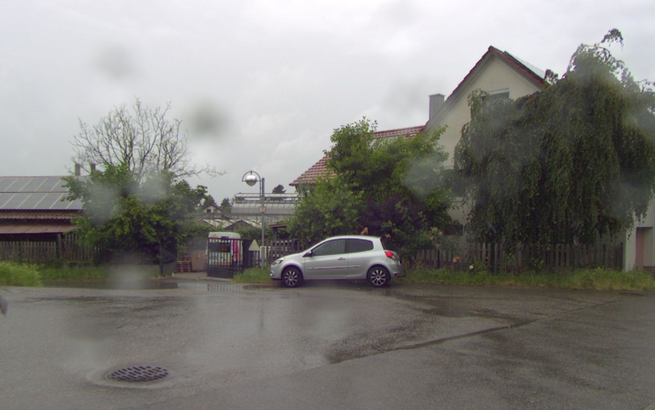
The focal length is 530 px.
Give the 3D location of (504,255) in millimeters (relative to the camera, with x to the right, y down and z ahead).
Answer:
(5641, 1601, 17987)

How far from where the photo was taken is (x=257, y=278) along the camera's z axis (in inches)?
683

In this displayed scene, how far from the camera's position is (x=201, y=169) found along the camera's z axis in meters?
32.4

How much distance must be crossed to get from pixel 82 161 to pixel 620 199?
26.0 meters

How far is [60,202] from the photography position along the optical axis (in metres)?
23.6

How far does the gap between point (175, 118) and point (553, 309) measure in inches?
1030

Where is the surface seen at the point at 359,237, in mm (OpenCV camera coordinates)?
(899, 926, 15875)

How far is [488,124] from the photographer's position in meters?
18.1

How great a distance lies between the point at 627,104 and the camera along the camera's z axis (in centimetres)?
1571

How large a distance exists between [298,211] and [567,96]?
8.74 meters

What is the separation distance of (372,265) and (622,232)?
9259 millimetres

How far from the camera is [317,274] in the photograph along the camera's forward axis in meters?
15.9

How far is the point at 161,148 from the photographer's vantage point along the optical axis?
111ft

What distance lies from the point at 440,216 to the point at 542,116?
5538 millimetres

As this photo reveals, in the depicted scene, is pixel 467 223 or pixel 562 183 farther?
pixel 467 223

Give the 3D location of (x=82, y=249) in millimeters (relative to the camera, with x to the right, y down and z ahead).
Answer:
(-9723, 1690, 20074)

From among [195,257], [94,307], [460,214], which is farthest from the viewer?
[195,257]

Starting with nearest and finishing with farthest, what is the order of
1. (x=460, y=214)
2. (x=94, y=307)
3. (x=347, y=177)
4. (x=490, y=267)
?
(x=94, y=307)
(x=490, y=267)
(x=347, y=177)
(x=460, y=214)

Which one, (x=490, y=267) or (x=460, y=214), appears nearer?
(x=490, y=267)

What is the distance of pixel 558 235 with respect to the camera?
18676mm

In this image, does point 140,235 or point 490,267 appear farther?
point 140,235

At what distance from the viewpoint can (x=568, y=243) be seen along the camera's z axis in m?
18.3

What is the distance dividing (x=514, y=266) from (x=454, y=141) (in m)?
7.00
